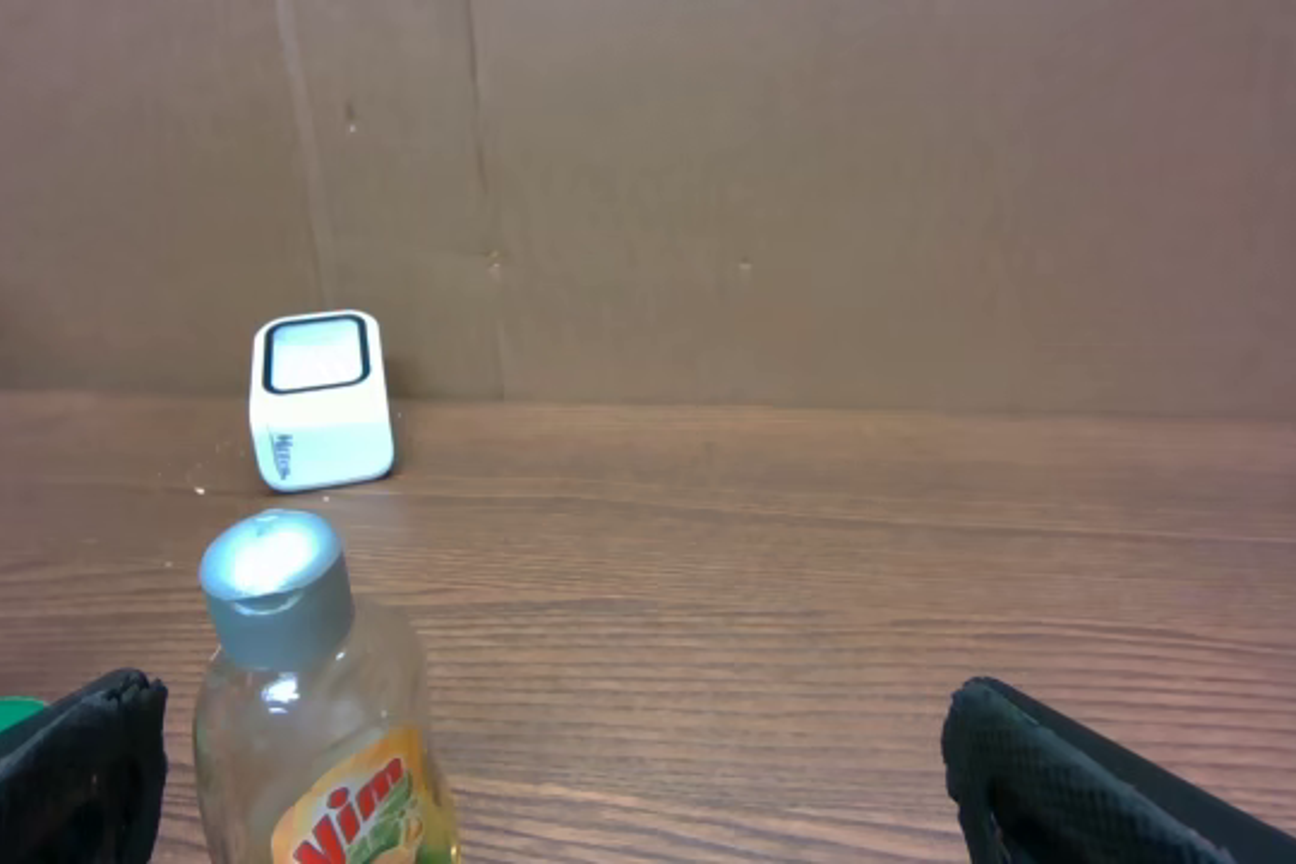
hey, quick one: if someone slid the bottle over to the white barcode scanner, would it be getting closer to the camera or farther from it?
farther
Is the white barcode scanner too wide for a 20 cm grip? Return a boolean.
false
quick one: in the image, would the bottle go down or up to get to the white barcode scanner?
up
